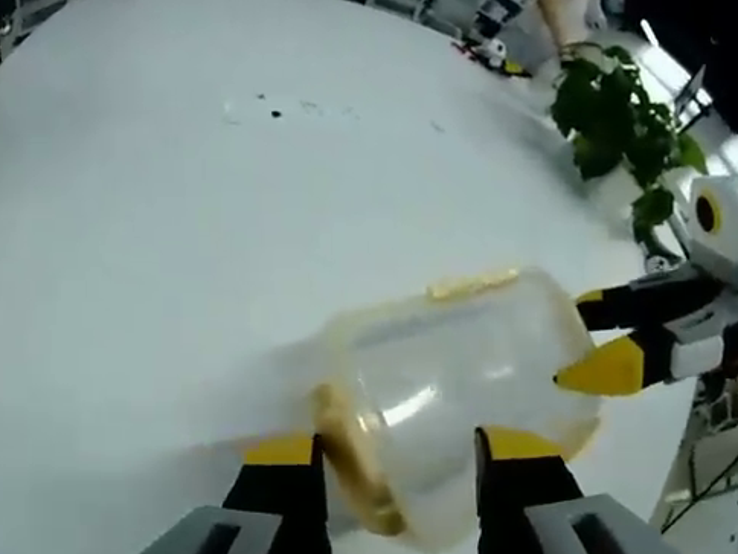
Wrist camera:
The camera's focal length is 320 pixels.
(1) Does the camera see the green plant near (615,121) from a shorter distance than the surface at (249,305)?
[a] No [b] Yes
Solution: [a]
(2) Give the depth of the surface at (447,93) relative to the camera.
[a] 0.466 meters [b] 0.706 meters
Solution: [a]
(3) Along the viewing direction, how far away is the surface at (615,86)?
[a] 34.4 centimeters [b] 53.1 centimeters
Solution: [a]
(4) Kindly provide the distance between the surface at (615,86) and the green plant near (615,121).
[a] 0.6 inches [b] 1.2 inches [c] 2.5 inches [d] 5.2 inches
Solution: [c]
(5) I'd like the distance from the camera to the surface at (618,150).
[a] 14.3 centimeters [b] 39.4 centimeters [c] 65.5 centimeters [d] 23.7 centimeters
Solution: [b]
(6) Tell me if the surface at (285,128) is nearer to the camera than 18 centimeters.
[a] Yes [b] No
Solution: [b]
